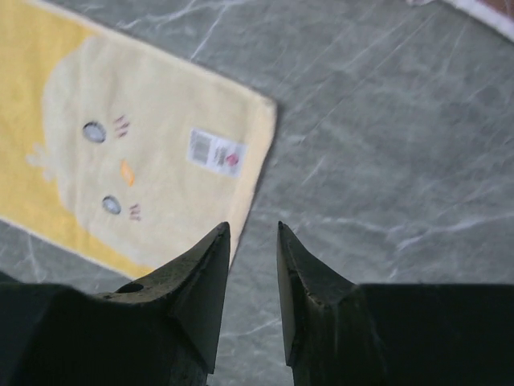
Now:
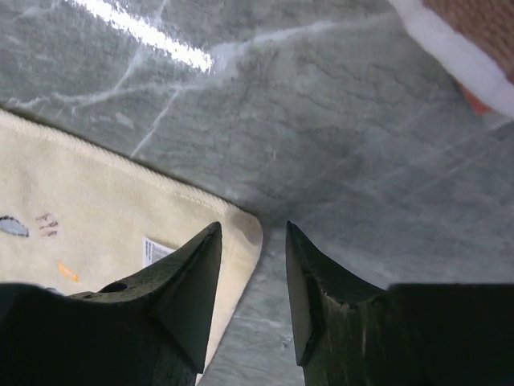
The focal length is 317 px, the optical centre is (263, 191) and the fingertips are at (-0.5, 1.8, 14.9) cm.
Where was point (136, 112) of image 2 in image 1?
[198, 24]
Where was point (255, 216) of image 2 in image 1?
[271, 100]
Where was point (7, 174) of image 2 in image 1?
[102, 82]
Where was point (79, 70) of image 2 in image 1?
out of view
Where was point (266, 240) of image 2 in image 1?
[278, 123]
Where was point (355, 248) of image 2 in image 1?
[341, 123]
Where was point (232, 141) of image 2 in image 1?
[258, 39]
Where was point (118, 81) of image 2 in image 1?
[189, 3]
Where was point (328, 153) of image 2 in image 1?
[319, 42]
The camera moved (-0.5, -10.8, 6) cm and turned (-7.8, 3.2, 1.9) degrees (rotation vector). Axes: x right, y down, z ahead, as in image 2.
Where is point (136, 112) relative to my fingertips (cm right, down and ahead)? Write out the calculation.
In image 1: (198, 24)
Lens distortion: small
Without the rotation = (198, 24) rotated by (7.8, -3.2, -1.9) degrees = (166, -36)
Disparity in y = -36 - 112 = -148 px
Pixels from centre = -36 - 191 = -227 px
Depth = (focal length × move down - pixels from centre × move ahead) / disparity = (317 × (-10.8) - (-227) × 6) / (-148) = (-3423.6 - (-1362)) / (-148) = -2061.6 / (-148) = 13.9 cm
Right of the camera = (x - centre x) × depth / focal length = (136 - 263) × 13.9 / 317 = -5.6 cm
Down from the camera = (y - centre y) × depth / focal length = (112 - 191) × 13.9 / 317 = -3.5 cm
Offset = (right, down, depth) - fingertips = (-5.6, -3.5, 13.9) - (-0.5, 1.8, 14.9) = (-5.1, -5.3, -1.0) cm
Between the fingers? no
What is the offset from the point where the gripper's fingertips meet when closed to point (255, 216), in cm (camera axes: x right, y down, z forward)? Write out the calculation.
In image 1: (271, 100)
Lens distortion: small
Without the rotation = (271, 100) rotated by (7.8, -3.2, -1.9) degrees = (249, 51)
Disparity in y = 51 - 216 = -165 px
Pixels from centre = 51 - 191 = -140 px
Depth = (focal length × move down - pixels from centre × move ahead) / disparity = (317 × (-10.8) - (-140) × 6) / (-165) = (-3423.6 - (-840)) / (-165) = -2583.6 / (-165) = 15.7 cm
Right of the camera = (x - centre x) × depth / focal length = (255 - 263) × 15.7 / 317 = -0.4 cm
Down from the camera = (y - centre y) × depth / focal length = (216 - 191) × 15.7 / 317 = 1.2 cm
Offset = (right, down, depth) - fingertips = (-0.4, 1.2, 15.7) - (-0.5, 1.8, 14.9) = (0.1, -0.6, 0.8) cm
Between the fingers? maybe
